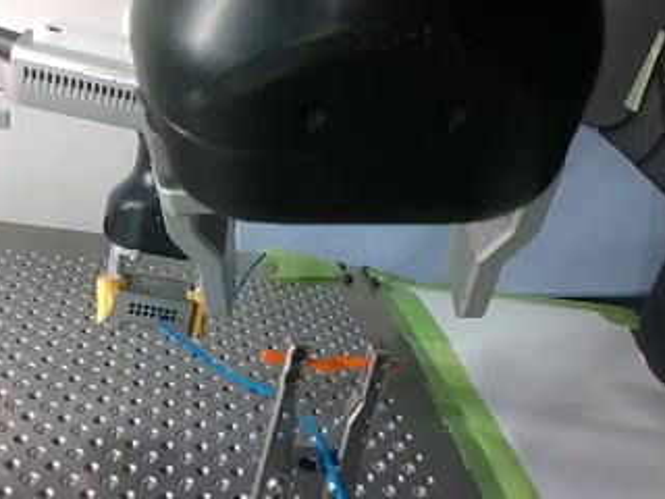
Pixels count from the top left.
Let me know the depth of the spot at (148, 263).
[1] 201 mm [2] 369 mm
[2]
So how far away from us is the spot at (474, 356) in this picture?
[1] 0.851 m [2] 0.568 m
[2]
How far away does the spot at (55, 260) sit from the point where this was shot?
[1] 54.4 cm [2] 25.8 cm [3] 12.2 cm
[1]
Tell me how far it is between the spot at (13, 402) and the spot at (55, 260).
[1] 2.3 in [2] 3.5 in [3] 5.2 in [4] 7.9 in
[4]
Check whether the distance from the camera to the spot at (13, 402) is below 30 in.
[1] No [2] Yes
[2]
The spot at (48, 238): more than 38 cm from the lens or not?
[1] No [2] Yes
[2]
